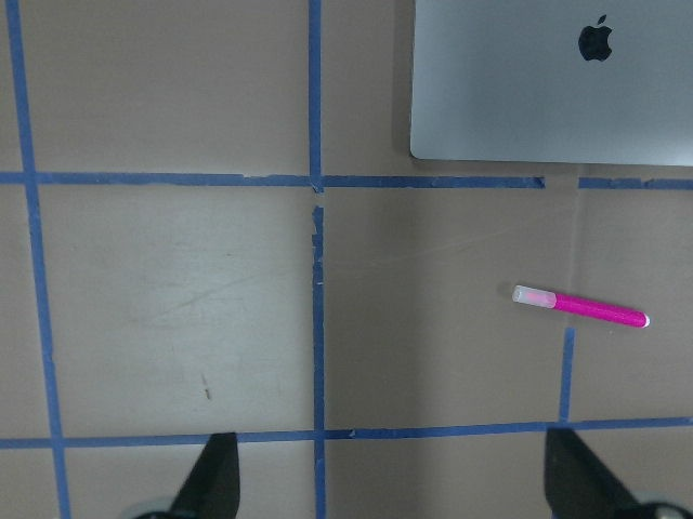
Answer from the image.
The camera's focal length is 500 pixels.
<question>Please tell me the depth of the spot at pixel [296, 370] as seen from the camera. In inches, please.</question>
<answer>roughly 18.5 inches</answer>
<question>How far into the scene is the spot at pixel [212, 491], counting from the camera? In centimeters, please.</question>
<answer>roughly 11.9 centimeters</answer>
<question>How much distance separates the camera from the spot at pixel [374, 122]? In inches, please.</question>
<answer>roughly 17.1 inches</answer>
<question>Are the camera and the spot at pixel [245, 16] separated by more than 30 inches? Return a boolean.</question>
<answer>false</answer>
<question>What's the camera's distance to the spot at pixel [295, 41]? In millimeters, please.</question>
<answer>roughly 419 millimeters</answer>
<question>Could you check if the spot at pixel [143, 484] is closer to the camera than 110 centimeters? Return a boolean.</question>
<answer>true</answer>
